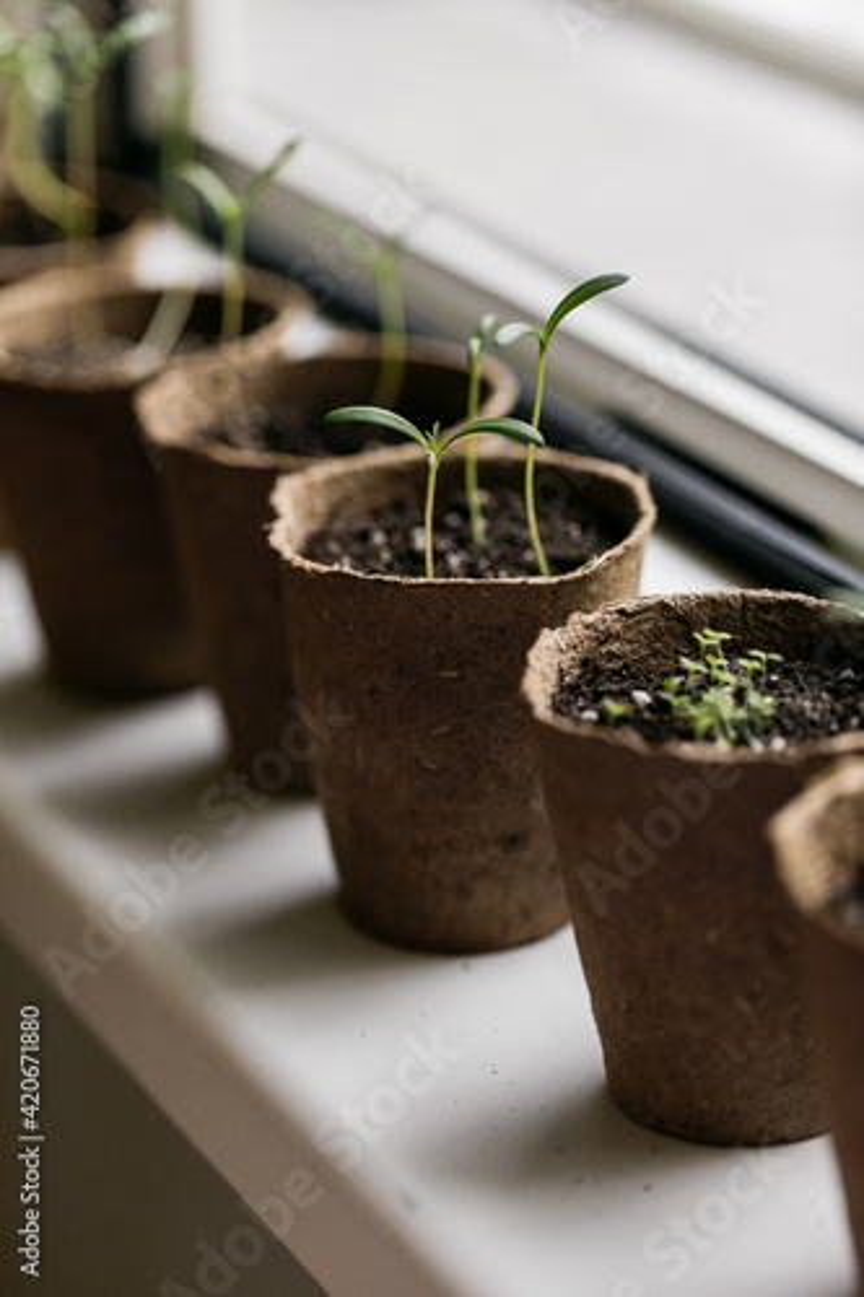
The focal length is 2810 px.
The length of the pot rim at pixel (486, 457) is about 3.1 inches.
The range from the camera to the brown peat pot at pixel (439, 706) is 22.2 inches.
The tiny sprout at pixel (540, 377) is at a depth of 22.0 inches.
